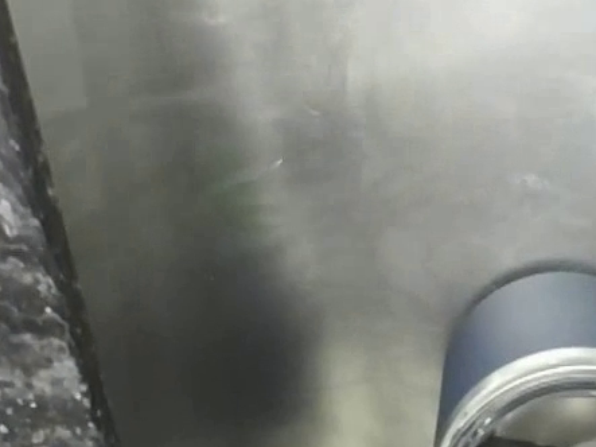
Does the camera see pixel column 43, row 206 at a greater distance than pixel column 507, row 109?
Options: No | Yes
No
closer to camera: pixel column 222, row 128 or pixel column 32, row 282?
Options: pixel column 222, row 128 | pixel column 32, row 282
pixel column 32, row 282
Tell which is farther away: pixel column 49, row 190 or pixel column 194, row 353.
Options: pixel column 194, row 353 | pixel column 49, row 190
pixel column 194, row 353
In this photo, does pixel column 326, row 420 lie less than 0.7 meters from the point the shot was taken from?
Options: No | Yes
Yes
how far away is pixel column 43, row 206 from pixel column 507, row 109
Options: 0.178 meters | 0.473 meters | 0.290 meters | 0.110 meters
0.178 meters
